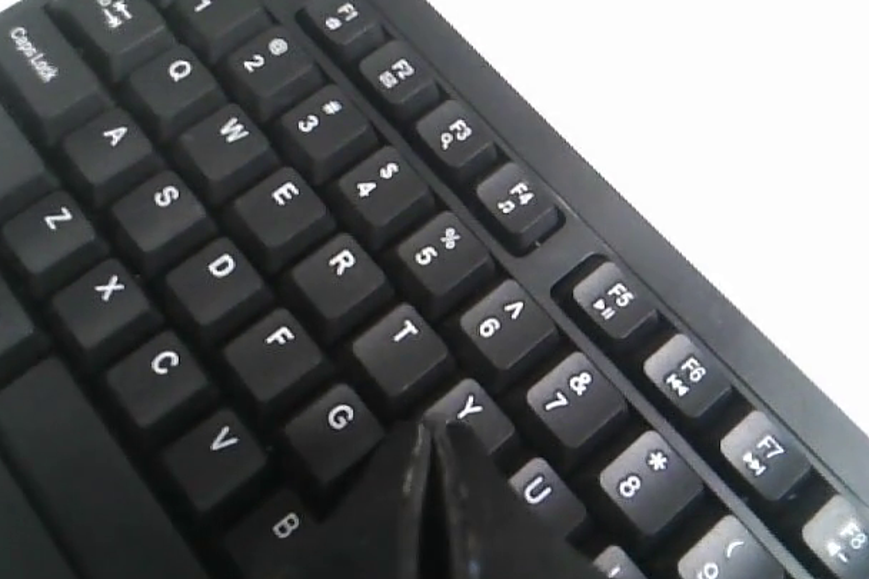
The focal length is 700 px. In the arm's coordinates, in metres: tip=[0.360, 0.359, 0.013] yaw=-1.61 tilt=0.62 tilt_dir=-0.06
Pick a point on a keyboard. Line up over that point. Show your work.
Keyboard: at (275, 229)
Going straight down, the gripper lands at: (430, 512)
Offset right in the picture ~ -0.031 m
Offset up in the picture ~ 0.054 m
Picture right, in the arm's axes = (cos(yaw), sin(yaw)) = (cos(-1.61), sin(-1.61)) = (-0.039, -0.999)
Picture up, in the arm's axes = (-sin(yaw), cos(yaw)) = (0.999, -0.039)
Move = offset right * picture right + offset up * picture up = -0.031 * (-0.039, -0.999) + 0.054 * (0.999, -0.039) = (0.055, 0.029) m
New position = tip + move = (0.360, 0.359) + (0.055, 0.029) = (0.415, 0.388) m
Distance to move = sqrt(0.055**2 + 0.029**2) = 0.062 m
Lined up to begin with (within 0.02 m)? 0.062 >= 0.02, so no
